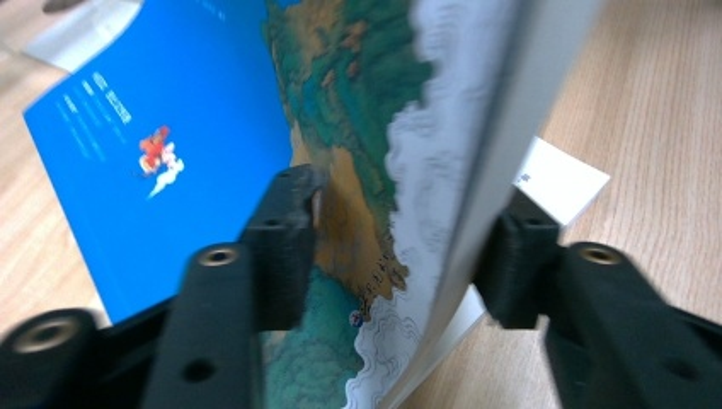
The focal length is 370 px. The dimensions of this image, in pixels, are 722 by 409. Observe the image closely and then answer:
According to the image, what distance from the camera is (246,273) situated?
0.070 m

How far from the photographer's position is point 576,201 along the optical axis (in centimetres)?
15.3

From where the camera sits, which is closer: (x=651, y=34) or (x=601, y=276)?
(x=601, y=276)

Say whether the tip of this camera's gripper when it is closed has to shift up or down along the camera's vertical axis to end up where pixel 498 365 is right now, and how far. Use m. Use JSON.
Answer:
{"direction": "down", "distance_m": 0.053}

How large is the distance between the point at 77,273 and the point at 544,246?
20.1 centimetres

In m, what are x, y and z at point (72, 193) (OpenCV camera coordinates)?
(-0.160, -0.006, 0.203)

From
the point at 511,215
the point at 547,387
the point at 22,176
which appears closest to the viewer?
the point at 511,215

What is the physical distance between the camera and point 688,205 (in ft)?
0.474

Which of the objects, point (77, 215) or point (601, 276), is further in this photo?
point (77, 215)

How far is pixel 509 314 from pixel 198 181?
0.164 meters

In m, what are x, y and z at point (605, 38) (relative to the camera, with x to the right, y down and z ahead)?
(0.134, -0.091, 0.201)

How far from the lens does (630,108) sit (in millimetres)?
174

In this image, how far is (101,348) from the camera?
6.1 cm

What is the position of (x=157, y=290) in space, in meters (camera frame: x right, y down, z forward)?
(-0.089, 0.038, 0.162)

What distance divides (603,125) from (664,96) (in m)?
0.035

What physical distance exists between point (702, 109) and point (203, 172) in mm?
239

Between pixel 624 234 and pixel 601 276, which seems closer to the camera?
pixel 601 276

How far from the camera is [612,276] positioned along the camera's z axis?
64 millimetres

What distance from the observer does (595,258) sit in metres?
0.071

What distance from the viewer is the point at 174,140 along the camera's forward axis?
0.673 ft

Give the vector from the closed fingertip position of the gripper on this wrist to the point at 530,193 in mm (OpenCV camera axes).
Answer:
(62, -7, 46)

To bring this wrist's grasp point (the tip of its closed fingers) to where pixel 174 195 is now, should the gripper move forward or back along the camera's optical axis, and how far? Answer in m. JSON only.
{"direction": "forward", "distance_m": 0.076}

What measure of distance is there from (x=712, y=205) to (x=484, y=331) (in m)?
0.104

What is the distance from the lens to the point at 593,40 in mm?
202

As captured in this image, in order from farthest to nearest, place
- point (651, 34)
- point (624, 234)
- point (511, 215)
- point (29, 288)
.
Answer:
point (651, 34) > point (29, 288) > point (624, 234) > point (511, 215)

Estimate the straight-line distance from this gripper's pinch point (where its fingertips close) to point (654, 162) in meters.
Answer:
0.125
